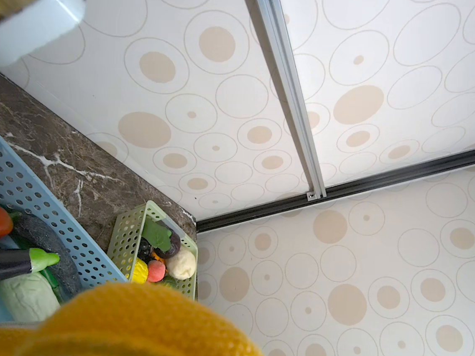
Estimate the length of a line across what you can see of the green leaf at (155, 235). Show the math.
Real span: about 6.2 cm
Edge pixels: (143, 229), (170, 242)
Span in the image = sqrt((170 - 143)^2 + (242 - 229)^2) = 30 px
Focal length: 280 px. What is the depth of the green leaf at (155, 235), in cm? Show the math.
Distance = focal length * real span / span in the image = 280 * 6.2 / 30 = 57.9 cm
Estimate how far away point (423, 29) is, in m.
0.469
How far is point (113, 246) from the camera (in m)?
0.550
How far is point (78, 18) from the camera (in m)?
0.106
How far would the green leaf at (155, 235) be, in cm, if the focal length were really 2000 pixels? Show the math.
Distance = focal length * real span / span in the image = 2000 * 6.2 / 30 = 413.3 cm
